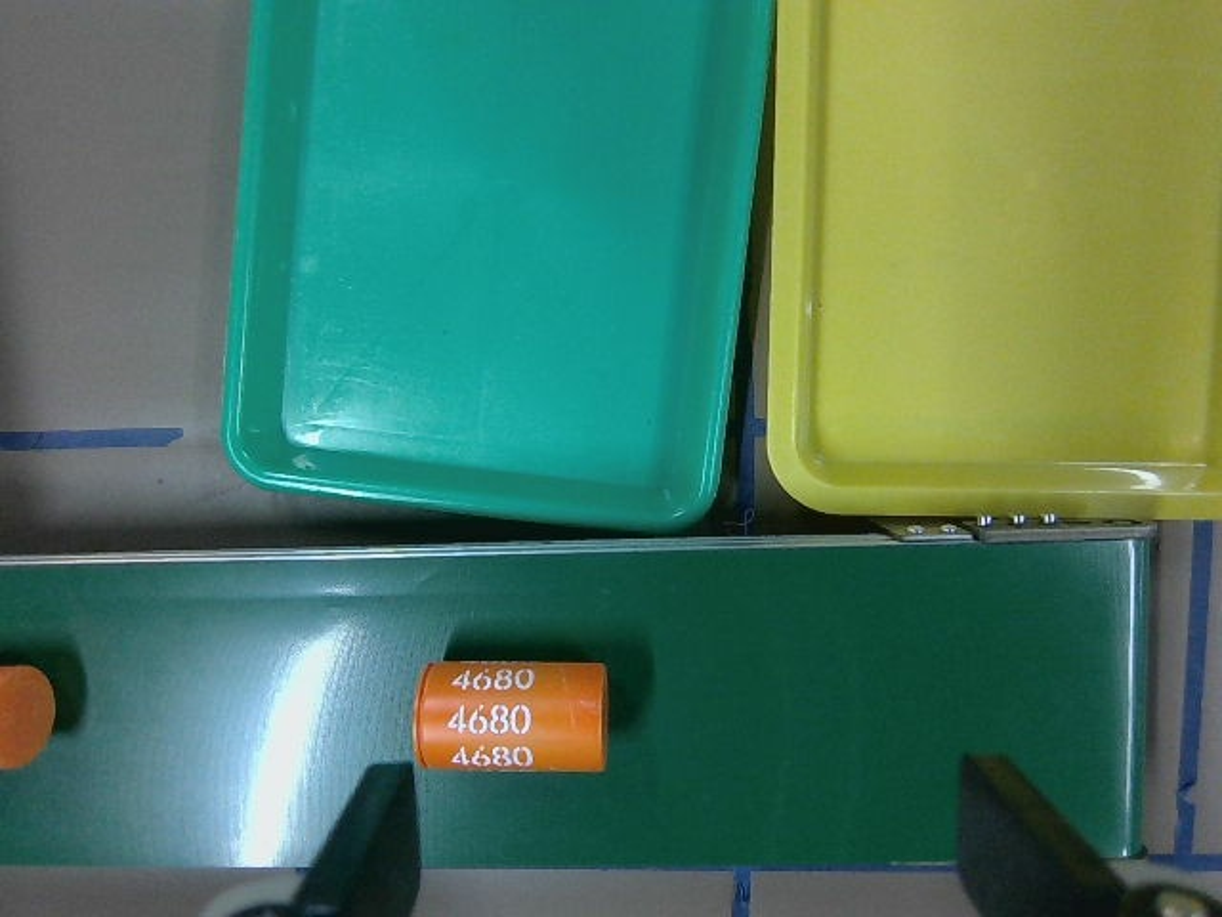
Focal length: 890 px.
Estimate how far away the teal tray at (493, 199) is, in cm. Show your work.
Physical size ~ 25.0 cm
Edge pixels: (237, 226), (741, 268)
Size in the image = sqrt((741 - 237)**2 + (268 - 226)**2) = 506 px
Depth = focal length * physical size / size in the image = 890 * 25.0 / 506 = 44.0 cm
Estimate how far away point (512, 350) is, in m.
0.46
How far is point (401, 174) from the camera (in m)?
0.46
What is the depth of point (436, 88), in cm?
45.3
